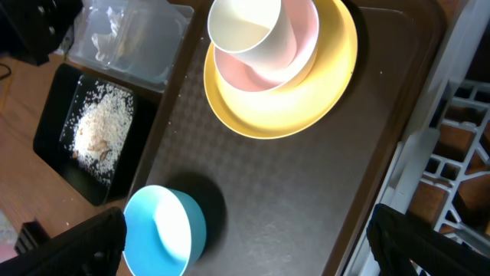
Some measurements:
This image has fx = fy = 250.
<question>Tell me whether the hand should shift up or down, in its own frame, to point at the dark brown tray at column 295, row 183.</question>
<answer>down</answer>
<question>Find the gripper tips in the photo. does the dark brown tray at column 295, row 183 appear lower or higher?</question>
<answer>higher</answer>
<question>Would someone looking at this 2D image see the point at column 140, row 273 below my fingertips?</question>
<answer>yes</answer>
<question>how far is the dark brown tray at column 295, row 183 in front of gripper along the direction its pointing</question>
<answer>roughly 15.5 cm</answer>
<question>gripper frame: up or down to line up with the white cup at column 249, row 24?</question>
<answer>up</answer>
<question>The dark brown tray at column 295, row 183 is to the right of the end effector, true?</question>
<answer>yes</answer>
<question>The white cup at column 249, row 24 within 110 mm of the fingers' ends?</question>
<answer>no</answer>
